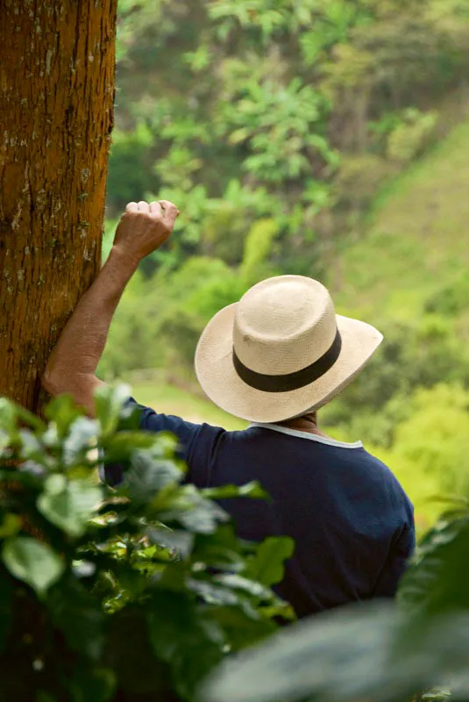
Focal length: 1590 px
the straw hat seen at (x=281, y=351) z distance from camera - 283 cm
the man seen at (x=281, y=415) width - 42 cm
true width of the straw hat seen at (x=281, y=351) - 32 cm
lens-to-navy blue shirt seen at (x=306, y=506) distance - 272 cm
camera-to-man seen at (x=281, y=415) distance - 277 cm
